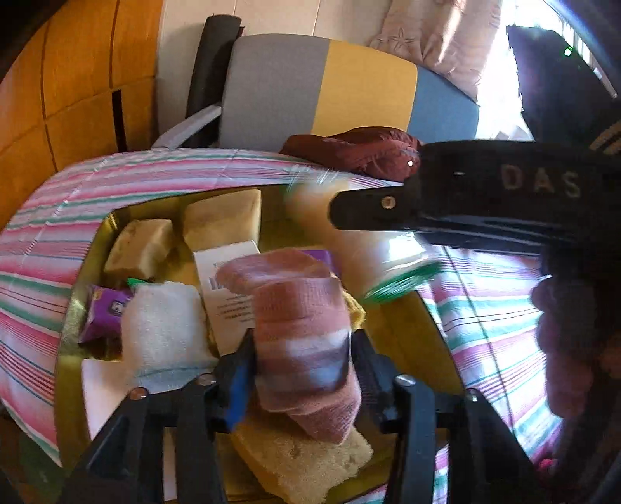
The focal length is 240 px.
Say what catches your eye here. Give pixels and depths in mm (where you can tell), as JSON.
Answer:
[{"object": "blurred packet", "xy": [361, 247]}, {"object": "gold tray", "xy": [431, 329], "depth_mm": 155}, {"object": "white cloth roll", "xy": [163, 321]}, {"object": "purple packet", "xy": [103, 314], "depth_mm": 134}, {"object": "rolled pink sock", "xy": [298, 317], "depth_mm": 95}, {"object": "white card", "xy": [212, 263], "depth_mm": 161}]

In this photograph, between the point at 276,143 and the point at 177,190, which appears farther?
the point at 276,143

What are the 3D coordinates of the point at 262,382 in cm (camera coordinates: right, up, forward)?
(-1.9, -4.9, 9.6)

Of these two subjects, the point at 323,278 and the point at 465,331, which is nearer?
the point at 323,278

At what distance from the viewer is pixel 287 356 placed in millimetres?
91

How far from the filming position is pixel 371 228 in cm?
9.9

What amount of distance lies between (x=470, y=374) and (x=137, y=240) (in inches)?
14.13

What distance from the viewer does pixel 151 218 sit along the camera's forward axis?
8.68 inches

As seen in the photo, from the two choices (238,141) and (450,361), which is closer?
(450,361)

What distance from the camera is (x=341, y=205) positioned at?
109 millimetres

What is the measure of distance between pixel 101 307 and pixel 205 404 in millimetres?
152

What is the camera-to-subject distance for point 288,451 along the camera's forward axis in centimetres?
9.1

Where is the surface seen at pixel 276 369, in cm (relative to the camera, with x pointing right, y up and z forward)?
(-1.2, -4.1, 9.3)

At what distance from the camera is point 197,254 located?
16.3cm

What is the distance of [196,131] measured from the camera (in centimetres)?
61.8

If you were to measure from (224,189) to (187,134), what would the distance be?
526mm

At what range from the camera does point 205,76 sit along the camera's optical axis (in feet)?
2.258

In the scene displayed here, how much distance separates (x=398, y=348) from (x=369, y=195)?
15.1 cm
